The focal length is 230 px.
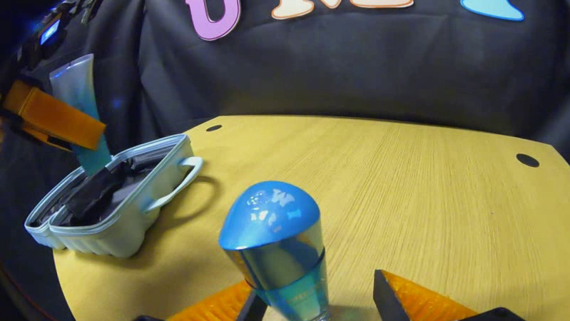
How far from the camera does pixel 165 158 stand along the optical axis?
0.347 metres

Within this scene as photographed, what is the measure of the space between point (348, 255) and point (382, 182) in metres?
0.148

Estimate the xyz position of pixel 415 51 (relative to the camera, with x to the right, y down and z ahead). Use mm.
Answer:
(286, -302, 415)

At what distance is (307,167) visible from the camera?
1.279ft

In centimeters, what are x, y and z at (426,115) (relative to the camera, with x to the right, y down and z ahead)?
(34.5, -13.8, 48.4)

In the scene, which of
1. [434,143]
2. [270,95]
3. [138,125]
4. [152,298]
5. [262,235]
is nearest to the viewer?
[262,235]

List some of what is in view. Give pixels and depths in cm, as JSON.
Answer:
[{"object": "blue-capped bottle", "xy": [280, 253], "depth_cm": 7.3}]

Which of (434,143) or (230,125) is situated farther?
(230,125)

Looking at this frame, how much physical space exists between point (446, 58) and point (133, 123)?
1.206m

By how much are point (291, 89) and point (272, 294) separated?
0.623 m

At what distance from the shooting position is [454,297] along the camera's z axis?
0.124m

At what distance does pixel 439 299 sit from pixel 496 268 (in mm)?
143

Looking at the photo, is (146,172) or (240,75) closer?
(146,172)

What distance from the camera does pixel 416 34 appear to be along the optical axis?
0.391 meters

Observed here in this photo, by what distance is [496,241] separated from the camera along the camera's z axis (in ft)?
0.512

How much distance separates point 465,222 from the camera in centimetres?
19.9

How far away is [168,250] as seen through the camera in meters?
0.256

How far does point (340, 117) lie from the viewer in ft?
1.999
